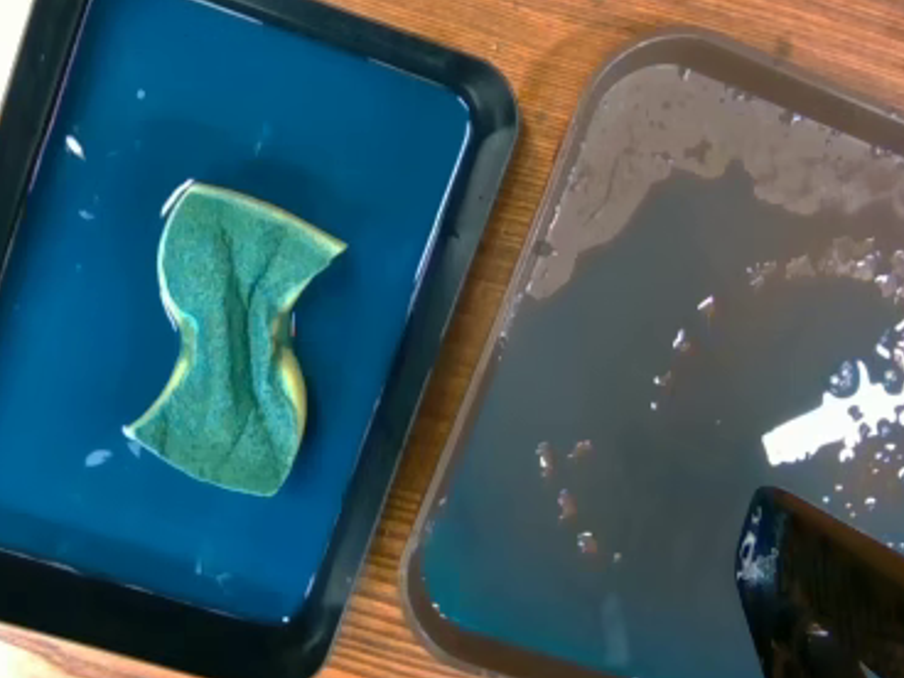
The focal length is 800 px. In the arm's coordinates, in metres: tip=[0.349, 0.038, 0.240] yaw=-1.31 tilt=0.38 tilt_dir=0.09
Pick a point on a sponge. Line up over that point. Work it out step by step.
Sponge: pixel (239, 256)
Spot straight below the gripper: (303, 287)
Error right in the picture ~ -0.026 m
Error up in the picture ~ 0.013 m
Picture right, in the arm's axes = (cos(yaw), sin(yaw)) = (cos(-1.31), sin(-1.31)) = (0.258, -0.966)
Picture up, in the arm's axes = (-sin(yaw), cos(yaw)) = (0.966, 0.258)
Move = error right * picture right + error up * picture up = -0.026 * (0.258, -0.966) + 0.013 * (0.966, 0.258) = (0.006, 0.028) m
Goal = tip + move = (0.349, 0.038) + (0.006, 0.028) = (0.355, 0.066) m
Length of the move = sqrt(0.006**2 + 0.028**2) = 0.029 m
Lined up before the move (within 0.02 m)? 0.029 >= 0.02, so no
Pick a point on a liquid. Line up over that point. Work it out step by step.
Liquid: pixel (212, 99)
Spot straight below the gripper: (303, 287)
Error right in the picture ~ -0.039 m
Error up in the picture ~ 0.077 m
Picture right, in the arm's axes = (cos(yaw), sin(yaw)) = (cos(-1.31), sin(-1.31)) = (0.258, -0.966)
Picture up, in the arm's axes = (-sin(yaw), cos(yaw)) = (0.966, 0.258)
Move = error right * picture right + error up * picture up = -0.039 * (0.258, -0.966) + 0.077 * (0.966, 0.258) = (0.064, 0.058) m
Goal = tip + move = (0.349, 0.038) + (0.064, 0.058) = (0.413, 0.096) m
Length of the move = sqrt(0.064**2 + 0.058**2) = 0.086 m
Lined up before the move (within 0.02 m)? 0.086 >= 0.02, so no
